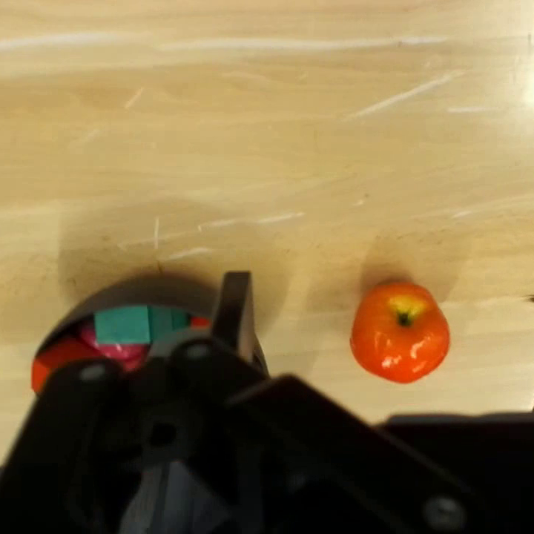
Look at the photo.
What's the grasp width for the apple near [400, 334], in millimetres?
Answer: 78 millimetres
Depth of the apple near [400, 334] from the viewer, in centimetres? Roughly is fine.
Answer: 41 centimetres
